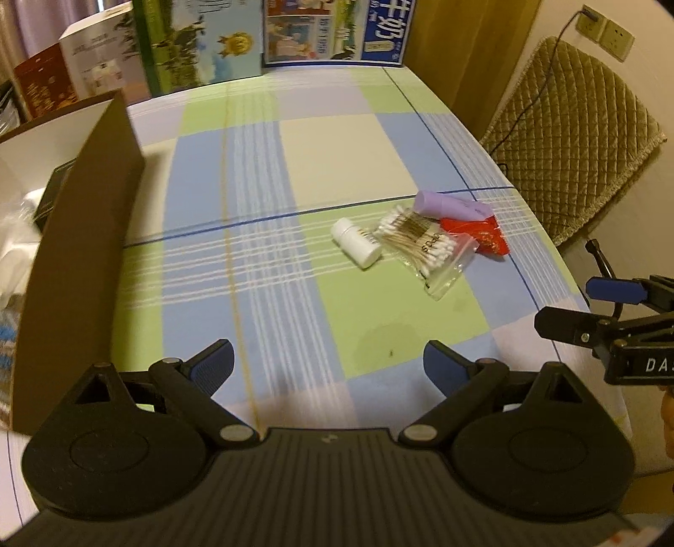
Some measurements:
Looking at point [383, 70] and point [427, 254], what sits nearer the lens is point [427, 254].
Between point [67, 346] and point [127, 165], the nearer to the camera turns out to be point [67, 346].
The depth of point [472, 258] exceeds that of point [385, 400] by 80 mm.
